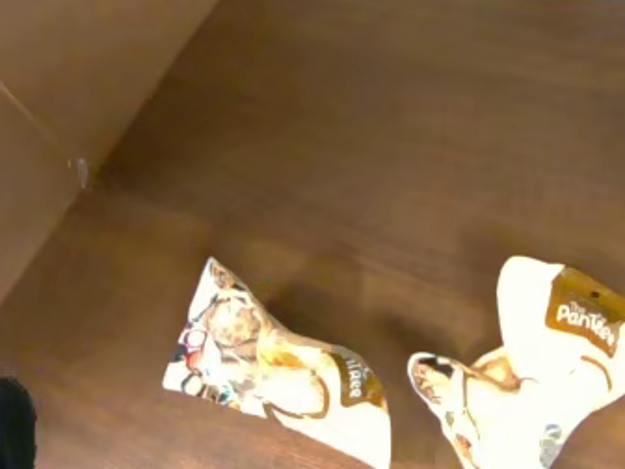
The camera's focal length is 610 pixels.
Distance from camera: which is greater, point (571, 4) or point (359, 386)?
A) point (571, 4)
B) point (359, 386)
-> A) point (571, 4)
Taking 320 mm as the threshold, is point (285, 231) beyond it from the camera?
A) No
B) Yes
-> B) Yes
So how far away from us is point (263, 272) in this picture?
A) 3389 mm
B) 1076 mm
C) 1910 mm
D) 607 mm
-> D) 607 mm
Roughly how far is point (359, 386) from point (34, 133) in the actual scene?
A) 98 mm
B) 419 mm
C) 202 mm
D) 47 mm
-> B) 419 mm
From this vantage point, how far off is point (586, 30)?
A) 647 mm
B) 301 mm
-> A) 647 mm
